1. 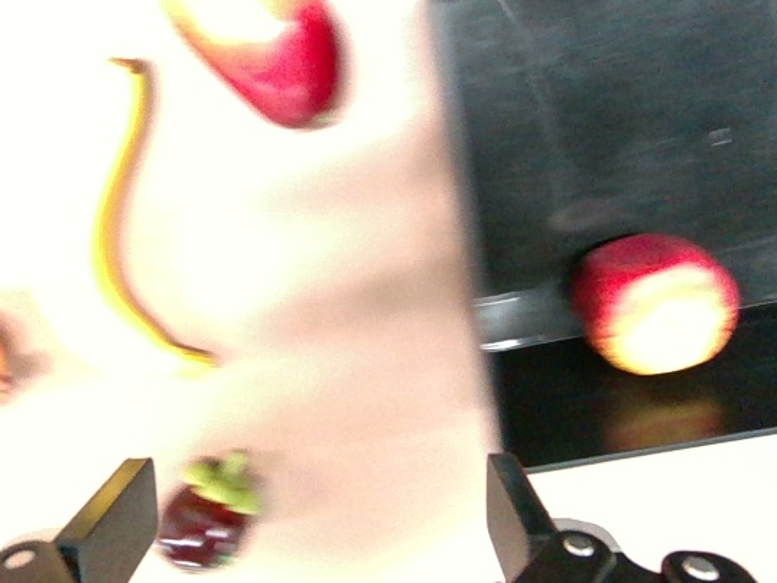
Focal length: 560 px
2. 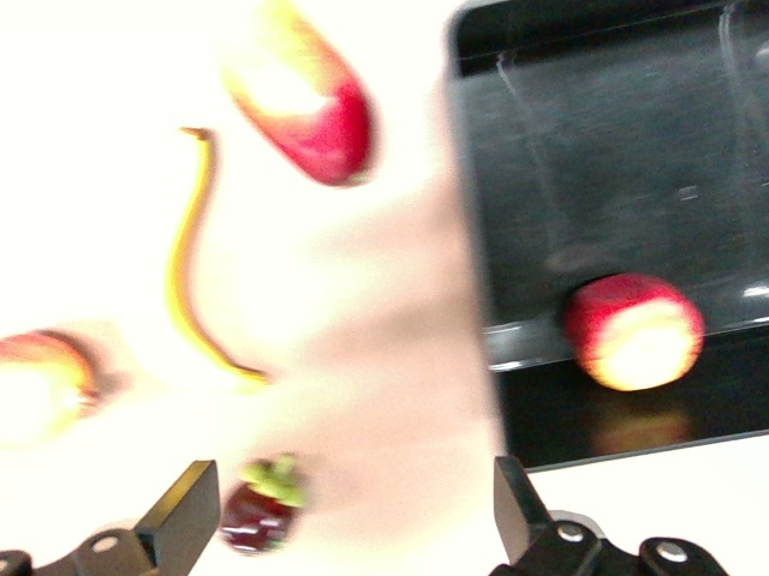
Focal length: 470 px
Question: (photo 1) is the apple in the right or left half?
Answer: right

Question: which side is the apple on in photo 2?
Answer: right

